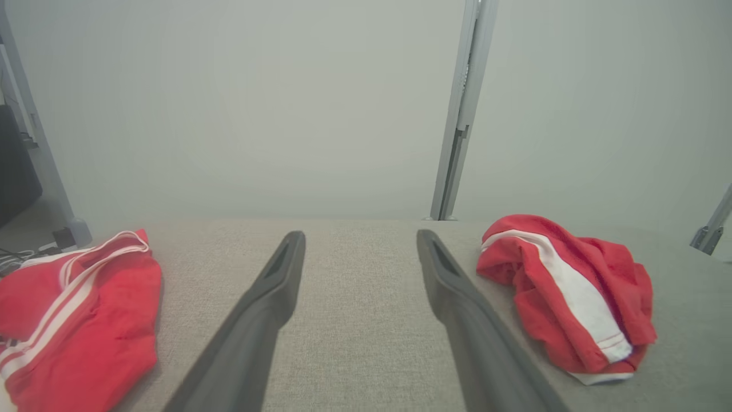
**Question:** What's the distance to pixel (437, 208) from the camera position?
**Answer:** 0.799 m

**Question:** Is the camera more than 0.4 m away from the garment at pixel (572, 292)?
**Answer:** No

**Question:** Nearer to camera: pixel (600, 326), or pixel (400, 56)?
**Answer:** Pixel (600, 326)

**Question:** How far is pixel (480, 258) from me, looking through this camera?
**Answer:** 0.326 m

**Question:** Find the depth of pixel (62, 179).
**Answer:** 0.619 m

